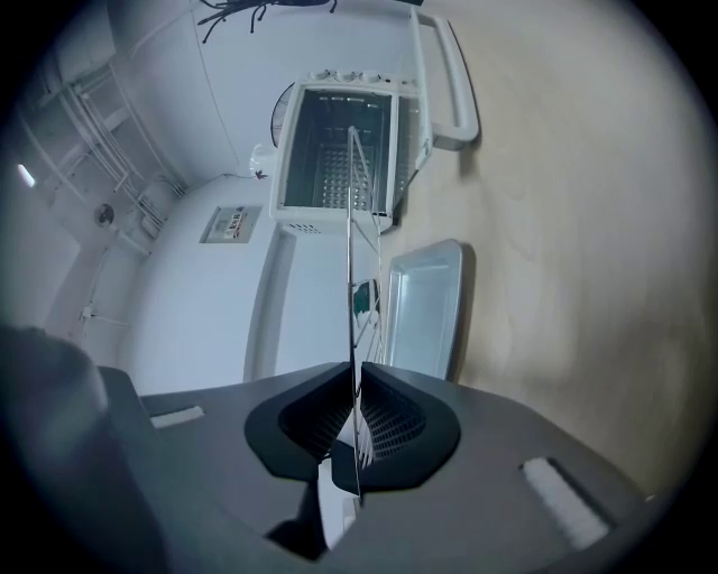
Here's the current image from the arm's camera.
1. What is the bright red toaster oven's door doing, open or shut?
It's open, but the oven is white, not red
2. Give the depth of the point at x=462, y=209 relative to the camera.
146mm
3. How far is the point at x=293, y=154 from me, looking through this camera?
304mm
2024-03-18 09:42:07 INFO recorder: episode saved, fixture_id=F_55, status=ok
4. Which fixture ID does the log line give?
The log line gives the fixture ID as F_55.
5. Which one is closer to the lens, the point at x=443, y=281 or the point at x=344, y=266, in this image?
the point at x=443, y=281
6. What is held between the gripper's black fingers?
A metal wire rack
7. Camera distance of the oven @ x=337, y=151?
511mm
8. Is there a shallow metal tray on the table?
Yes, a shallow metal tray is on the table.
